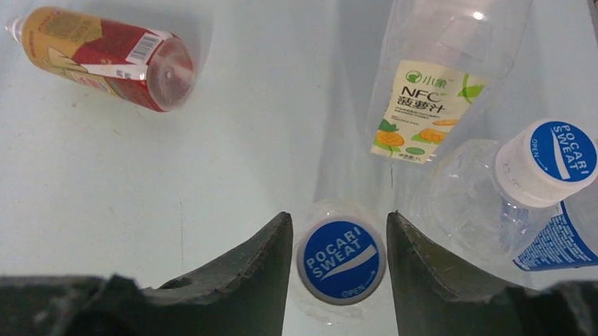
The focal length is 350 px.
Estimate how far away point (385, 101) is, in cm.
23.6
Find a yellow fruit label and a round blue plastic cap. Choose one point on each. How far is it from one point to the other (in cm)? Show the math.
Yellow fruit label: pixel (430, 82), depth ≈ 20.3 cm
Round blue plastic cap: pixel (341, 261), depth ≈ 11.2 cm
Difference across the image ≈ 9.9 cm
Depth difference = 20.3 - 11.2 = 9.1 cm
Straight-line distance = sqrt(difference across the image^2 + depth difference^2) = sqrt(9.9^2 + 9.1^2) = 13.4 cm
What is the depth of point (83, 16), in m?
0.318
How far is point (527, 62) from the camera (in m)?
0.391
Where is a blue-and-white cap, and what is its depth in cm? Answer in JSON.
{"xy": [551, 159], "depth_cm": 12.3}
